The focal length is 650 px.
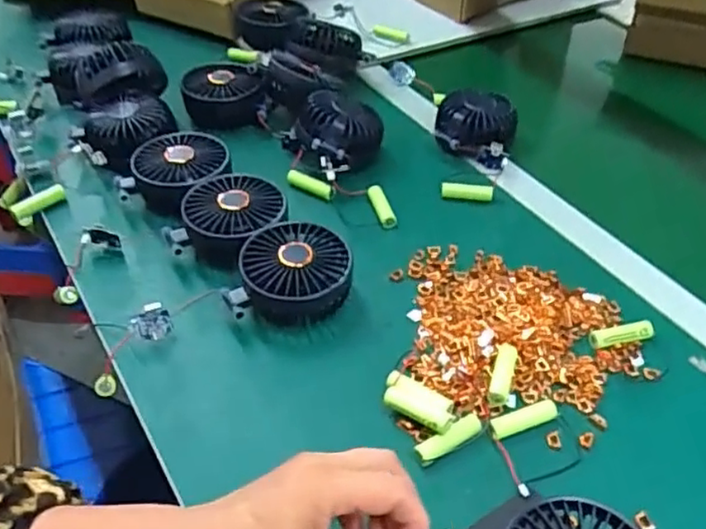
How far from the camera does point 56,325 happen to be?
4.671 ft

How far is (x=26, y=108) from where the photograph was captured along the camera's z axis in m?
0.685

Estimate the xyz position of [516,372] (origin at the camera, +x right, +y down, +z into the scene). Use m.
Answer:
(0.121, 0.080, 0.472)

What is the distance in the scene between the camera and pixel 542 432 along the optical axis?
1.447ft

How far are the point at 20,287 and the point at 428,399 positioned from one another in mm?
1177

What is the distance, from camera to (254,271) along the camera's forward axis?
506mm

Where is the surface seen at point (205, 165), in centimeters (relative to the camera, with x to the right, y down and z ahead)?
(-13.2, -8.9, 60.4)

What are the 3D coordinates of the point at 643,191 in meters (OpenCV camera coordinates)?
(0.450, -0.113, 0.990)

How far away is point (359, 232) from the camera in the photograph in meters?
0.604

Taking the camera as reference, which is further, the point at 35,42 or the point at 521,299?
the point at 35,42

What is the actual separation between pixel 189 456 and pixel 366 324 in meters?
0.159

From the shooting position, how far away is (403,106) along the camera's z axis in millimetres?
804

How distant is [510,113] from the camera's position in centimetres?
68.2

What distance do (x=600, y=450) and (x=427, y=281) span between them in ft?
0.630

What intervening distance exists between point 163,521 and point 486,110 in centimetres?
51.3

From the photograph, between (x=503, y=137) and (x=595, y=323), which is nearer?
(x=595, y=323)

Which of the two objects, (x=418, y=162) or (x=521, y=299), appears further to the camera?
(x=418, y=162)

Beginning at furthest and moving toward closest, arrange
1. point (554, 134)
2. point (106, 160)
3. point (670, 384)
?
point (554, 134)
point (106, 160)
point (670, 384)

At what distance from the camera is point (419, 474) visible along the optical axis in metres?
0.425

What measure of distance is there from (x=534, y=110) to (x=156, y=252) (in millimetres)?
631

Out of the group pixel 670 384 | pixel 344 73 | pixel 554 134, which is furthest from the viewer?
pixel 554 134

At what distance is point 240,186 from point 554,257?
283mm

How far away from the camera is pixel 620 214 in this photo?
1.029 metres
